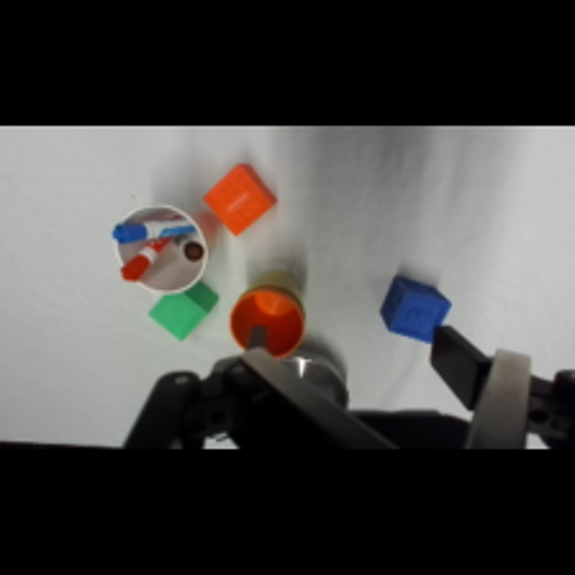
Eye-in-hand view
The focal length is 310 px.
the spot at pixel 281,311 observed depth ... 0.408 metres.
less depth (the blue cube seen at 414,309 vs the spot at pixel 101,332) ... The blue cube seen at 414,309.
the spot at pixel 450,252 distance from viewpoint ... 0.386 metres.
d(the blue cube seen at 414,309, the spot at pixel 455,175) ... 0.160 metres.
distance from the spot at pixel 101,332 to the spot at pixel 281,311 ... 0.281 metres.
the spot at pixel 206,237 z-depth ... 0.313 metres.
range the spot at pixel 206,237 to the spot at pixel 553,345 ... 0.469 metres.
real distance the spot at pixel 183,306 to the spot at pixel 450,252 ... 0.339 metres.
